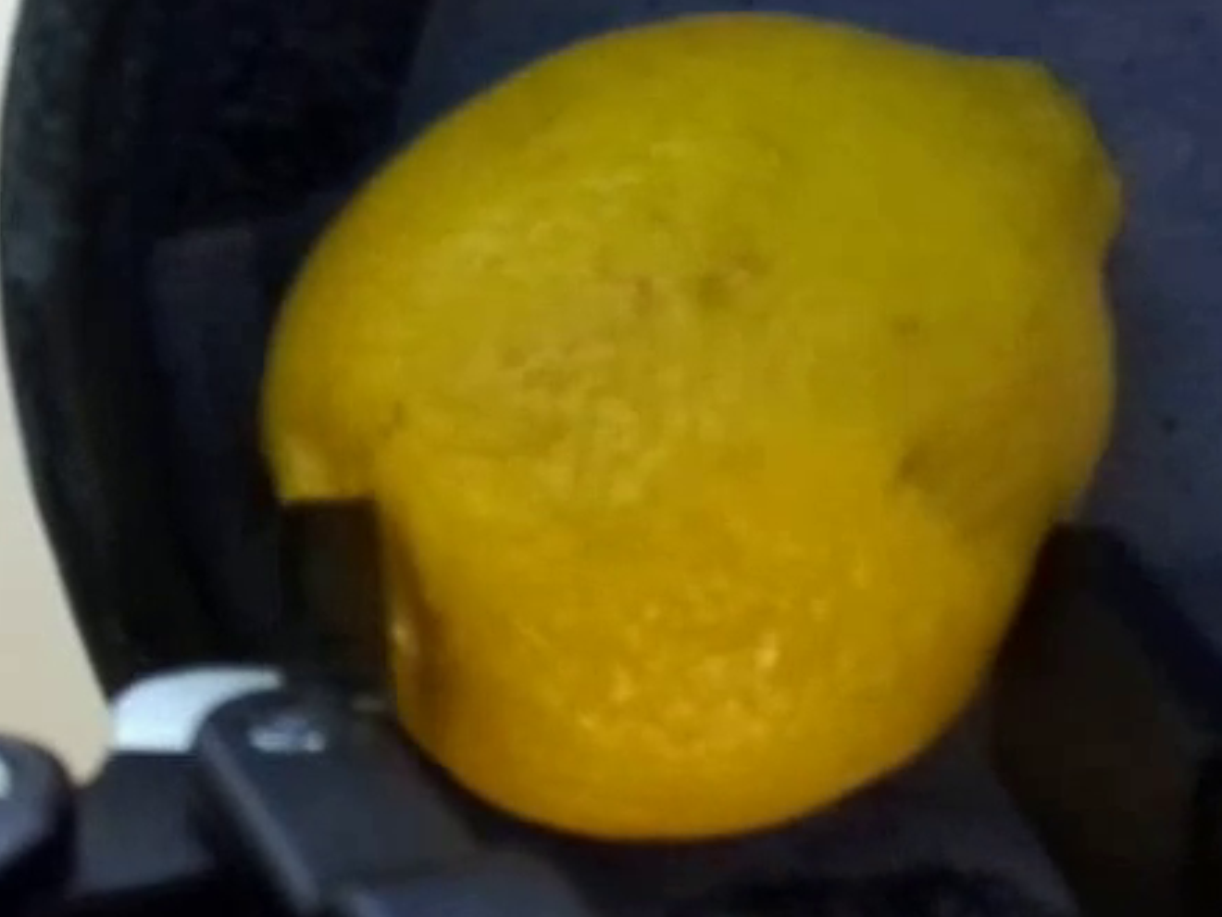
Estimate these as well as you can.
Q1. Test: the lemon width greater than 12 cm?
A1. No.

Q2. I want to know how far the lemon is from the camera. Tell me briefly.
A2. Along the camera's viewing axis, the lemon is 15.0 cm out.

